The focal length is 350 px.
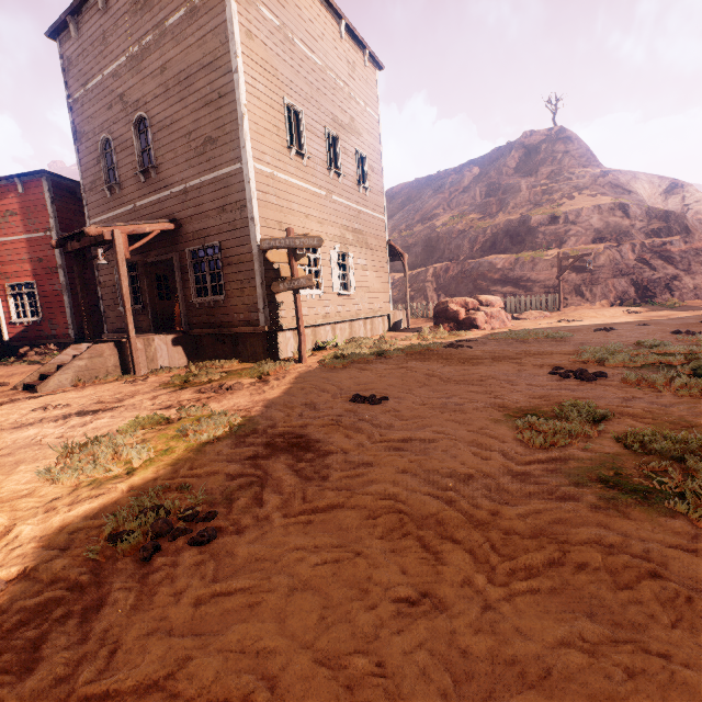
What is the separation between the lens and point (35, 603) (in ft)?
6.19

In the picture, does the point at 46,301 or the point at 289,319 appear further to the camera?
the point at 46,301

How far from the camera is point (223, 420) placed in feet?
14.8

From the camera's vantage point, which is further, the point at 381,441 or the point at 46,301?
the point at 46,301

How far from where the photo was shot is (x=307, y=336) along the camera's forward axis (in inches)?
423

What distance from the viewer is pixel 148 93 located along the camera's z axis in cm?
997

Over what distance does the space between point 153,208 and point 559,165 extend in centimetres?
4392

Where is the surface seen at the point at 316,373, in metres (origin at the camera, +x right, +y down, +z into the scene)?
(-0.71, 0.46, 7.23)

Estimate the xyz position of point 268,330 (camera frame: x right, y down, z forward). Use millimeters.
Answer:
(-2118, -519, 8977)

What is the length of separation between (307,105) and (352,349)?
24.7ft

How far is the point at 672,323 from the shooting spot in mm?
11023

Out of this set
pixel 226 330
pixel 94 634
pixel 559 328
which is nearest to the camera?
pixel 94 634

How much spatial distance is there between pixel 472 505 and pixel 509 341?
816 centimetres

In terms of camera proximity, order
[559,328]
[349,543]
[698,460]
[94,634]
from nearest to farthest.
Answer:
1. [94,634]
2. [349,543]
3. [698,460]
4. [559,328]

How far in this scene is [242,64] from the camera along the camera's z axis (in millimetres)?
8406

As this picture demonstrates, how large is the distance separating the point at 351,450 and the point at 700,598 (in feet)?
8.40

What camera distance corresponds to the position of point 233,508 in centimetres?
268

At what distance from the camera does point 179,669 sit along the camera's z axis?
4.85 feet

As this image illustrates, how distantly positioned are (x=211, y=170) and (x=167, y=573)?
9.69m

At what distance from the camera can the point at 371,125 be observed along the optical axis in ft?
46.4

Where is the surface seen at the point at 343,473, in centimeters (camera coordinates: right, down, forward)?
(-6, 107, 307)

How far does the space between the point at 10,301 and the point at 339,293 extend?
1331 cm

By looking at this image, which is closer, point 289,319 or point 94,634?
point 94,634
